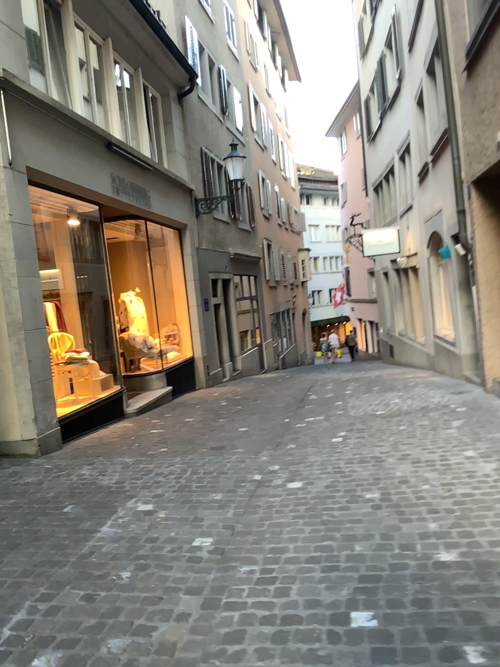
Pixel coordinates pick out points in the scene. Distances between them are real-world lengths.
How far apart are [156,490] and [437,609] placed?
2377mm

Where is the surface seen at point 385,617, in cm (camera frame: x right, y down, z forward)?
(54, 116, 220)

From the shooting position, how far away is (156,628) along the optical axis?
2.31 meters

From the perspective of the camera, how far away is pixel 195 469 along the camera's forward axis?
15.1 ft

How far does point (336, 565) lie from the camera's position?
2680 millimetres

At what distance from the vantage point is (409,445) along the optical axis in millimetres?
4617

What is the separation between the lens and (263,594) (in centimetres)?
249

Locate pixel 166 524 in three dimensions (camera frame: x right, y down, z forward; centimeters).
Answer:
(-51, 122, 342)

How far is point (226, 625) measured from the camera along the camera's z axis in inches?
90.0

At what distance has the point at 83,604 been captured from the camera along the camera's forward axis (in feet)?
8.30

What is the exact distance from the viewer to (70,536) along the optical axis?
130 inches

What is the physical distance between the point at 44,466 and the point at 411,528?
3271 millimetres

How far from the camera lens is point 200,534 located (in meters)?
3.24

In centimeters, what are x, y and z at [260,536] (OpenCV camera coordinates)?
(7, 119, 313)
